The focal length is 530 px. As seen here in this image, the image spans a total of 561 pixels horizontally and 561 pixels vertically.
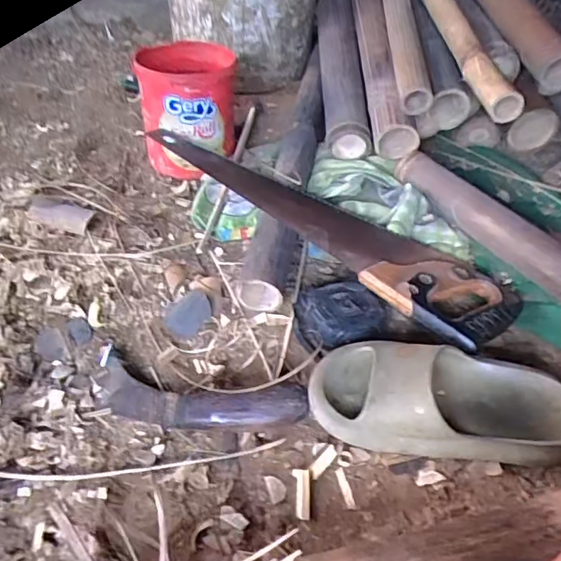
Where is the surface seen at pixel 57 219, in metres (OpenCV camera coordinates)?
(-0.287, -0.079, 0.680)

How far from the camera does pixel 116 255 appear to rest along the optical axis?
645 millimetres

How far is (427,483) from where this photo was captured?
463 mm

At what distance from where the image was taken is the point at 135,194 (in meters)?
0.735

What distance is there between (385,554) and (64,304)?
42.8 cm

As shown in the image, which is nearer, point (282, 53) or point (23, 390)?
point (23, 390)

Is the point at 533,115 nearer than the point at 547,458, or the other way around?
the point at 547,458

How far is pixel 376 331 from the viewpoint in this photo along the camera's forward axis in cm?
54.5

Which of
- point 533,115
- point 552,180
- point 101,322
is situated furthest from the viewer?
point 552,180

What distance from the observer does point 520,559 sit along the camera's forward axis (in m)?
0.365

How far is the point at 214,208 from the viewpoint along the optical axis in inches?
27.99

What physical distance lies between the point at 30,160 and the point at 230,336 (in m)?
0.471

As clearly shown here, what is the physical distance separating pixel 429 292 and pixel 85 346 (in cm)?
37.5

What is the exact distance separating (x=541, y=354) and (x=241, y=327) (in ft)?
1.074

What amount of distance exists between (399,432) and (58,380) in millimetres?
340

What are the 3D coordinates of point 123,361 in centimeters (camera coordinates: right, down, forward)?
(-16.8, 8.6, 56.4)

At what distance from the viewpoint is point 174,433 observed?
506 mm

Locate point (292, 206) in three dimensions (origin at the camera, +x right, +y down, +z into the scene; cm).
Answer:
(1.5, -9.0, 63.8)

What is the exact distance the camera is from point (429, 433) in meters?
0.457

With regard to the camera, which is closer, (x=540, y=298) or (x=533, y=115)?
(x=540, y=298)

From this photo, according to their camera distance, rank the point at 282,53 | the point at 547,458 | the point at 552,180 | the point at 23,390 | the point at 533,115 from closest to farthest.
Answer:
the point at 547,458 → the point at 23,390 → the point at 533,115 → the point at 552,180 → the point at 282,53

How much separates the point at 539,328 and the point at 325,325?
0.246m

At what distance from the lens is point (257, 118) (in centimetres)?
88.2
